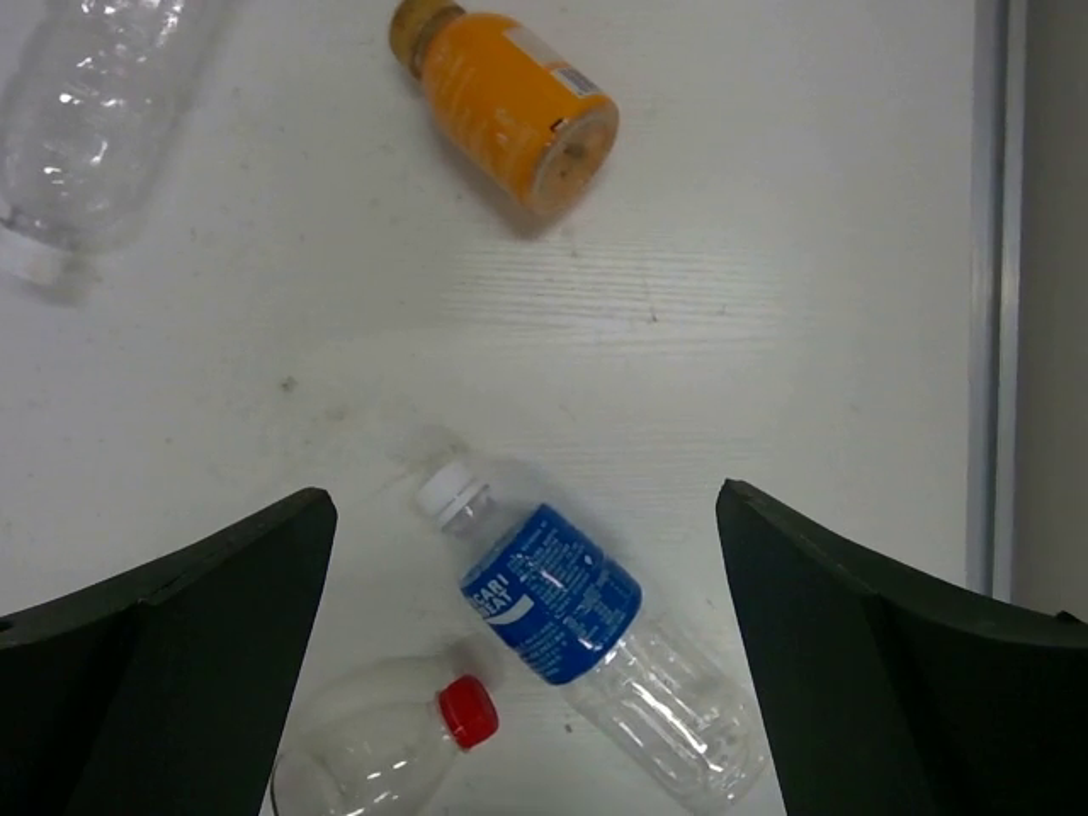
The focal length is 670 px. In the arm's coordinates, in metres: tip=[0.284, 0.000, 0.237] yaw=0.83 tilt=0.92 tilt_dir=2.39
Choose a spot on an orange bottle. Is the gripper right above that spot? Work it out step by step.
Orange bottle: pixel (519, 109)
Spot straight below the gripper: (531, 467)
Error right in the image ≈ -0.004 m
Error up in the image ≈ 0.159 m
Image right, in the arm's axes = (cos(yaw), sin(yaw)) = (cos(0.83), sin(0.83)) = (0.675, 0.738)
Image up, in the arm's axes = (-sin(yaw), cos(yaw)) = (-0.738, 0.675)
Move = error right × image right + error up × image up = -0.004 × (0.675, 0.738) + 0.159 × (-0.738, 0.675) = (-0.120, 0.104) m
New position = tip + move = (0.284, 0.000) + (-0.120, 0.104) = (0.164, 0.104) m
Length of the move = √((-0.120)² + 0.104²) = 0.159 m
Lined up (within 0.02 m)? 0.159 ≥ 0.02, so no
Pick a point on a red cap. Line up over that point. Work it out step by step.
Red cap: pixel (466, 706)
Spot straight below the gripper: (531, 467)
Error right in the image ≈ -0.033 m
Error up in the image ≈ -0.116 m
Image right, in the arm's axes = (cos(yaw), sin(yaw)) = (cos(0.83), sin(0.83)) = (0.675, 0.738)
Image up, in the arm's axes = (-sin(yaw), cos(yaw)) = (-0.738, 0.675)
Move = error right × image right + error up × image up = -0.033 × (0.675, 0.738) + (-0.116) × (-0.738, 0.675) = (0.063, -0.103) m
New position = tip + move = (0.284, 0.000) + (0.063, -0.103) = (0.347, -0.103) m
Length of the move = √(0.063² + (-0.103)²) = 0.121 m
Lined up to begin with (within 0.02 m)? 0.121 ≥ 0.02, so no
